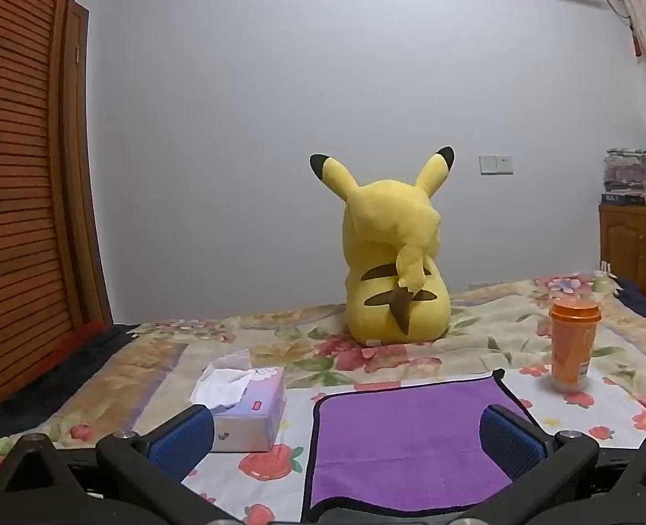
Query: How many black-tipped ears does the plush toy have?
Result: Two ears
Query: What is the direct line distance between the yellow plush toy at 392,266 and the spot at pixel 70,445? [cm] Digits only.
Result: 70.0
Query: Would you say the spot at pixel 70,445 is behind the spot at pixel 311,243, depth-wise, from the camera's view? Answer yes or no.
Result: No
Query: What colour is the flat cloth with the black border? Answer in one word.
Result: Purple
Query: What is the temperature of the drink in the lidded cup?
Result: The photo can't show the temperature of anything in the cup, or whether there is a drink in it.
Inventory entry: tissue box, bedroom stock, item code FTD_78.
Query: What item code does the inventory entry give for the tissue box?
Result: FTD_78
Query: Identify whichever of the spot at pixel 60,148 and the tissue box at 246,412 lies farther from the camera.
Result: spot at pixel 60,148
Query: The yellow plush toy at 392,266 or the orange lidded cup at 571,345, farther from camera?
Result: yellow plush toy
